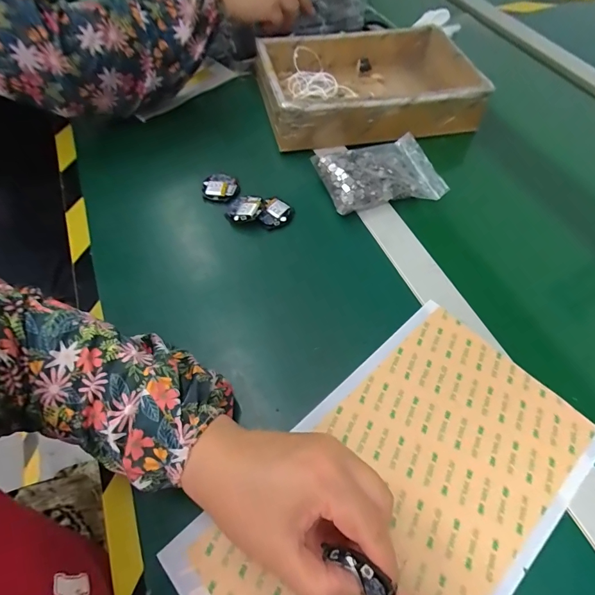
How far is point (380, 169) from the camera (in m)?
0.417
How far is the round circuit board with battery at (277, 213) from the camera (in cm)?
41.7
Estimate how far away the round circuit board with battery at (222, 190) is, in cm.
44.1
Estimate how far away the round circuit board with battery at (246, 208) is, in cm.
41.5
